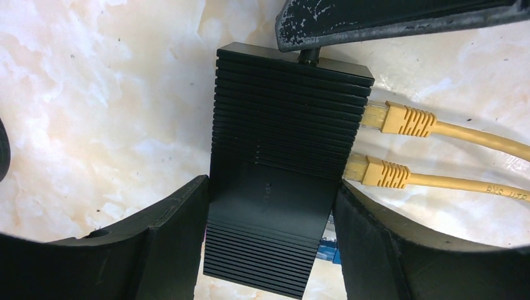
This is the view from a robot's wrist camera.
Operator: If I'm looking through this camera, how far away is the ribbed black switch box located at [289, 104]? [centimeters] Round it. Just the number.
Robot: 12
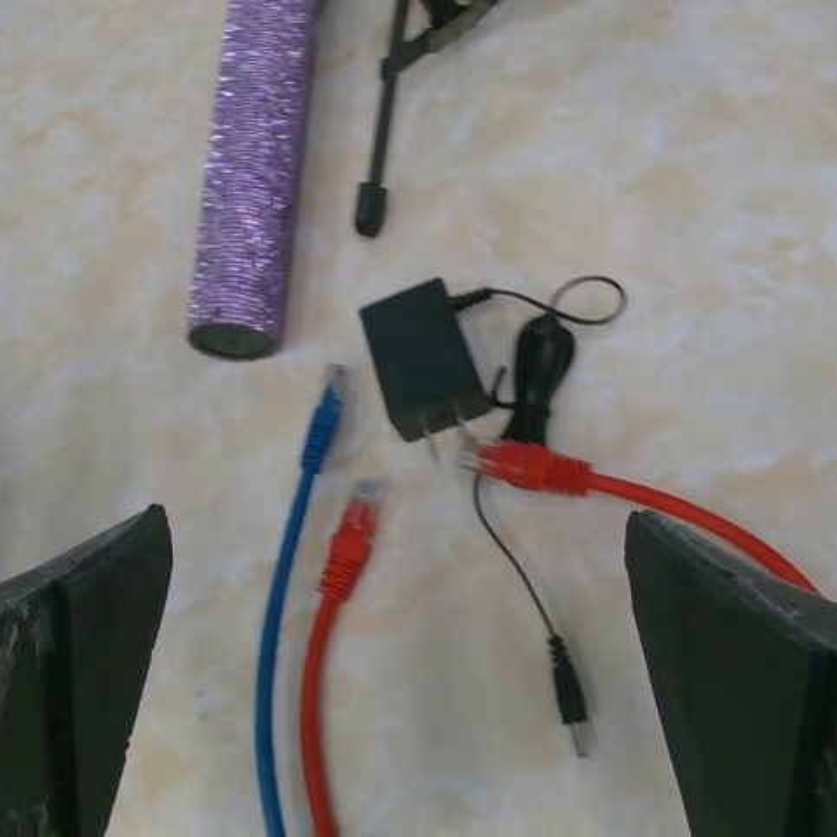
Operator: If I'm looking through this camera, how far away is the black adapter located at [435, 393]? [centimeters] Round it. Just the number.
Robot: 26
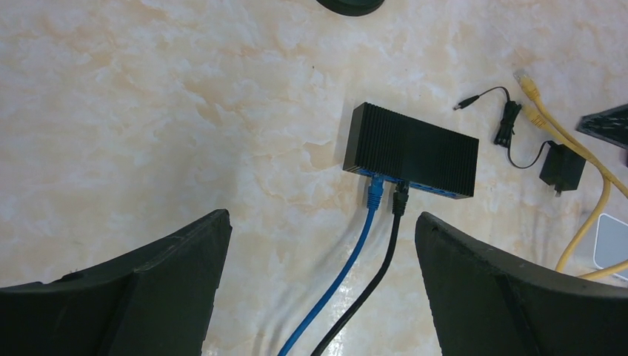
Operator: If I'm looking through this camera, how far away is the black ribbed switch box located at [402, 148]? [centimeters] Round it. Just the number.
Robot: 32
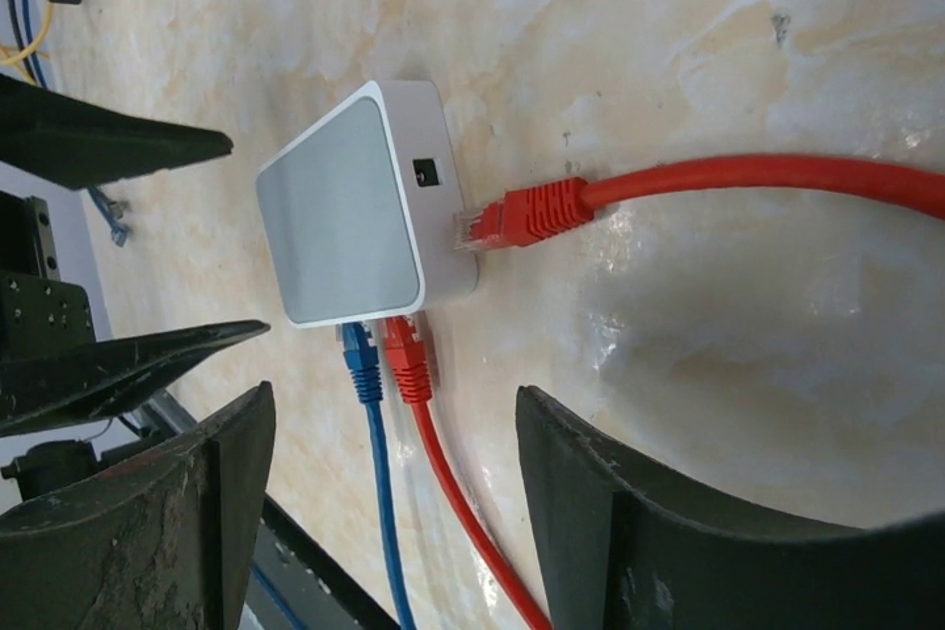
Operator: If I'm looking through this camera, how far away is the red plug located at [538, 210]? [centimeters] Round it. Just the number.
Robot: 15
